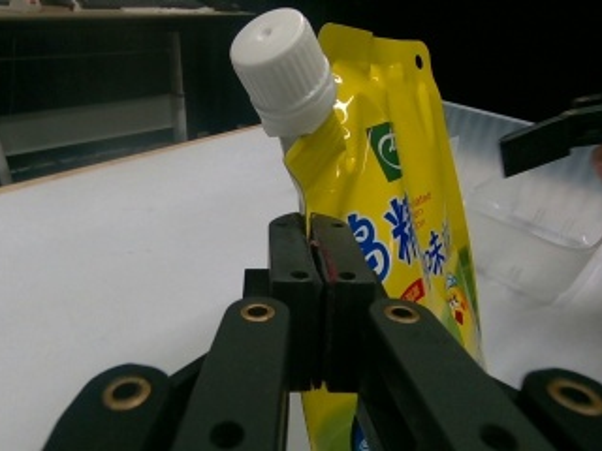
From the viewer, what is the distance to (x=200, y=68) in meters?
1.62

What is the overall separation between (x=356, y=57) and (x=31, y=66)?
156.5 centimetres

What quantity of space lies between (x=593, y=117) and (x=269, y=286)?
9.15 inches

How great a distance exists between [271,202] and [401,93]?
0.887ft

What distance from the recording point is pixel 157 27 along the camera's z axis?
1248 mm

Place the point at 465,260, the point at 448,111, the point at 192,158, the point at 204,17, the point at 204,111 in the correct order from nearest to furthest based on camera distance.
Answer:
the point at 465,260, the point at 448,111, the point at 192,158, the point at 204,17, the point at 204,111

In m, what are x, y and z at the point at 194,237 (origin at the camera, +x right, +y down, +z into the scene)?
(-0.094, 0.011, 0.352)

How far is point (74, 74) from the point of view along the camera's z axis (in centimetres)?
138.5

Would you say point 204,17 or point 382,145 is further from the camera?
point 204,17

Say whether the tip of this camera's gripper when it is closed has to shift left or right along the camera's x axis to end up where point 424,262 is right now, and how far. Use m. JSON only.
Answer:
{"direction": "right", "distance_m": 0.046}

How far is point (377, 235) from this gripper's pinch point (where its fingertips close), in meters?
0.03

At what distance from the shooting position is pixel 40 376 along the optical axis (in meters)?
0.22

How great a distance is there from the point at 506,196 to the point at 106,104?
149.8 cm

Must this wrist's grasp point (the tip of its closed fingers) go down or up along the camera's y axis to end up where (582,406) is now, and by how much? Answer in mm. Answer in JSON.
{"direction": "down", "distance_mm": 17}

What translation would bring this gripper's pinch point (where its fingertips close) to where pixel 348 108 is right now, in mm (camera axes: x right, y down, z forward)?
(15, -44, 18)

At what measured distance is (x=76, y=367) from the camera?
0.23 m

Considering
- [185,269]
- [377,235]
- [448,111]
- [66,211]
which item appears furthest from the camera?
[448,111]

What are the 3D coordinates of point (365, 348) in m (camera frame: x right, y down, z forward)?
(0.012, 0.023, 0.076)

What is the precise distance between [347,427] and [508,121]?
1.289 feet

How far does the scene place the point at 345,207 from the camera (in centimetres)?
12.6

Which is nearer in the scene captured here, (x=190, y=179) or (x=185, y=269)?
(x=185, y=269)

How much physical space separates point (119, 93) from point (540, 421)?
170.3 centimetres

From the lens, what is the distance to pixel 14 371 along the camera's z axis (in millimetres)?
220

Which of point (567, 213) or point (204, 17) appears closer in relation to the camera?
point (567, 213)

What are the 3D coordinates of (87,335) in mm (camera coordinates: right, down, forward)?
(-137, 71, 248)

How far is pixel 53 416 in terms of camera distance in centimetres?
20.1

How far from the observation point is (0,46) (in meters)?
1.23
